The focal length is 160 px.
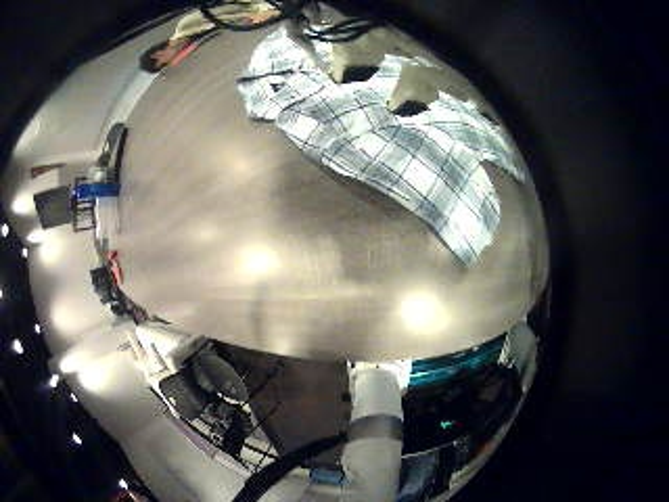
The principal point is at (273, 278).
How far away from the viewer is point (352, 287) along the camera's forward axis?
0.567 feet

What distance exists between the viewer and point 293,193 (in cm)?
17.4

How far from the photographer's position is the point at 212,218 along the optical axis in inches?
9.49

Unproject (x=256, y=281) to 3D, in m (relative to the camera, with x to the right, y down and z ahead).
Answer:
(-0.024, 0.004, 0.233)

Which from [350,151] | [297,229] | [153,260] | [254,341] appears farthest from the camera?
[153,260]

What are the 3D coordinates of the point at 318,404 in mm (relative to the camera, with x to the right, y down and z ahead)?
(459, 1249, 1241)

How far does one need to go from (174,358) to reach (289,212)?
4.822ft

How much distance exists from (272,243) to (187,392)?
4.670 ft

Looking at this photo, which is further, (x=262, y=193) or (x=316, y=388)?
(x=316, y=388)

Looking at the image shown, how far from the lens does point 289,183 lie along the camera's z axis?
0.172 metres

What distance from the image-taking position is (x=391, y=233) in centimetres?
13.8

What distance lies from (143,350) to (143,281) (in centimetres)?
284.5

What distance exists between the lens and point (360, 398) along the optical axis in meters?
0.209

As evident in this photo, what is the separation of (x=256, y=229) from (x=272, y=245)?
0.112ft

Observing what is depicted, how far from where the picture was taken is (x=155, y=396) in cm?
257.6

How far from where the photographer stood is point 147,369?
182.7cm

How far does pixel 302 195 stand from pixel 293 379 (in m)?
1.523

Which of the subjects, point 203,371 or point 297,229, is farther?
point 203,371

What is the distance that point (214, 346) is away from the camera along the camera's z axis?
1707 millimetres

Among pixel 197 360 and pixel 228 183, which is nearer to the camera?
pixel 228 183

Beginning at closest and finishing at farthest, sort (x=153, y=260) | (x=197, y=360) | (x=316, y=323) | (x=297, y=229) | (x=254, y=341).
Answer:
1. (x=297, y=229)
2. (x=316, y=323)
3. (x=254, y=341)
4. (x=153, y=260)
5. (x=197, y=360)

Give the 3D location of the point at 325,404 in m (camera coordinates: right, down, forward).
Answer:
(0.510, 1.224, 1.204)

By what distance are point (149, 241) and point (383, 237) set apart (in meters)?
0.532
